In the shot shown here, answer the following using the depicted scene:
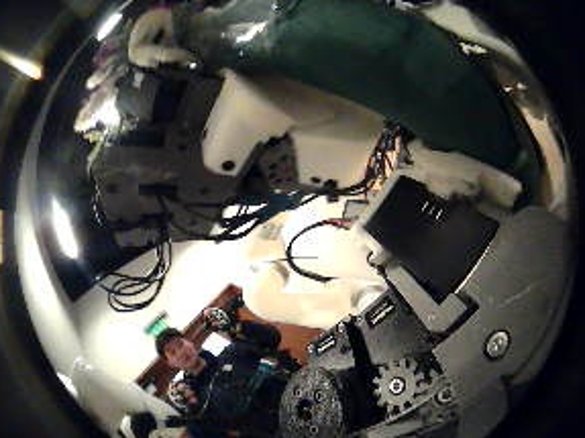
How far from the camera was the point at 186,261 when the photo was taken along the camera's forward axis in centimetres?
193.6

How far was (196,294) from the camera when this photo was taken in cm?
154.4

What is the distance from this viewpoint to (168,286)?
5.012 ft

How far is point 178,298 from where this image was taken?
1.428m

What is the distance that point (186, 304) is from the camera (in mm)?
1397

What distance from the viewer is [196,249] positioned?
85.87 inches

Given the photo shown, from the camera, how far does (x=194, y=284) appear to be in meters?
1.659

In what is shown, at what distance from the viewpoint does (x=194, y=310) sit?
4.471 feet

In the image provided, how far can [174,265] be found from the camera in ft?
6.004
